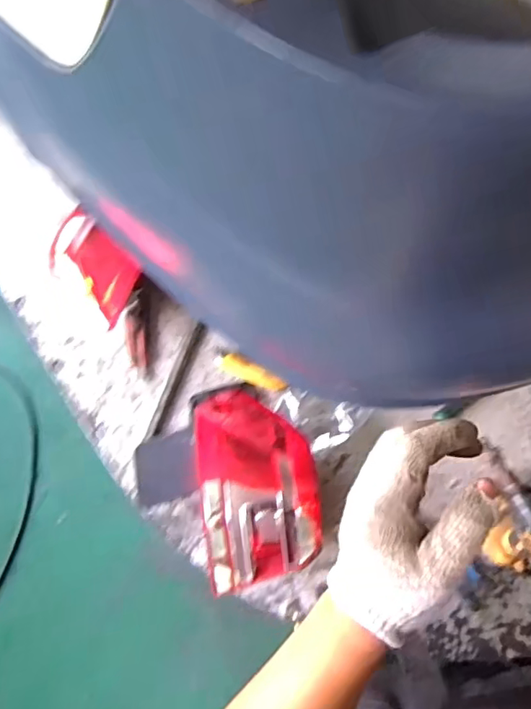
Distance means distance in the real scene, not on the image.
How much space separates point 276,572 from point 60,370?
51.6 centimetres

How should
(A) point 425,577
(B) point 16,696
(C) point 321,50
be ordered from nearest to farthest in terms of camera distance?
(C) point 321,50
(A) point 425,577
(B) point 16,696

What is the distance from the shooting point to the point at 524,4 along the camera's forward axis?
0.268 m

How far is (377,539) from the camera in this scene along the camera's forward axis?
1.220ft

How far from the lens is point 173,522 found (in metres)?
0.937

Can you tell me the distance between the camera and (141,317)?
1.004 metres

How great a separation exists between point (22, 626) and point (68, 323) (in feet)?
2.934

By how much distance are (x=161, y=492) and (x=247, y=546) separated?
7.83 inches

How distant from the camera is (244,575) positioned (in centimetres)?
82.4

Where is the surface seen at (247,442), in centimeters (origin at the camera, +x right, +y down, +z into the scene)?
(-2.8, 13.3, 84.7)

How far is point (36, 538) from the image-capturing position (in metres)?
1.473

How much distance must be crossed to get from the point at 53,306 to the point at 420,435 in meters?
0.845

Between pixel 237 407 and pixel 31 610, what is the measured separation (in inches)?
38.84

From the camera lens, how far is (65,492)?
1.515 metres

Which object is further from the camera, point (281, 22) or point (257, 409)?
point (257, 409)

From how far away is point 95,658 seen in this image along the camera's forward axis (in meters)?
1.498

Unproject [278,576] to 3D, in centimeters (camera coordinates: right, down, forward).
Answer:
(2.2, 35.7, 89.8)

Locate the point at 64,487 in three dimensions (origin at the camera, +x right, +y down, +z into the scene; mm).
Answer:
(-546, 362, 1515)

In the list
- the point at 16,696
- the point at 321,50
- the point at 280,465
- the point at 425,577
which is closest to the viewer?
the point at 321,50

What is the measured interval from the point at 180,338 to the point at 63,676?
1.059 metres

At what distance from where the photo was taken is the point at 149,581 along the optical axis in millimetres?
1553

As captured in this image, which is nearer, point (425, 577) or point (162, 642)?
point (425, 577)

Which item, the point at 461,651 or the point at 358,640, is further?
the point at 461,651
